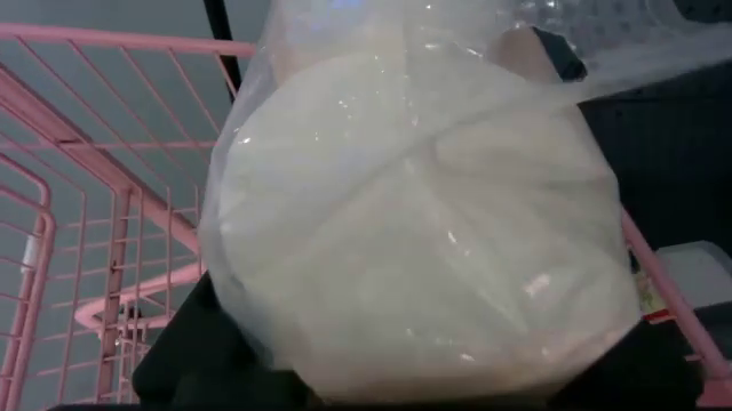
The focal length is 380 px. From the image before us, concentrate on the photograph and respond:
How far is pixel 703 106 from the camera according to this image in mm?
374

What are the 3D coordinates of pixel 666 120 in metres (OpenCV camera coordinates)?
(0.302, -0.092, 0.376)

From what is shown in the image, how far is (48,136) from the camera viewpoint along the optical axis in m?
0.289

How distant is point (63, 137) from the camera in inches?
11.62

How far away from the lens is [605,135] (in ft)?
1.236

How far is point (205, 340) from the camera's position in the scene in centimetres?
7.7

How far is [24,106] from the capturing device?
0.266 meters

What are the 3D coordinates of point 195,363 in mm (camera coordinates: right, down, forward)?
(-33, 29, 73)

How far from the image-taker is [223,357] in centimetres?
7.4

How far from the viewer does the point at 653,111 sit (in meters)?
0.367

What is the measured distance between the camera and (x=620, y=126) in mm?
371
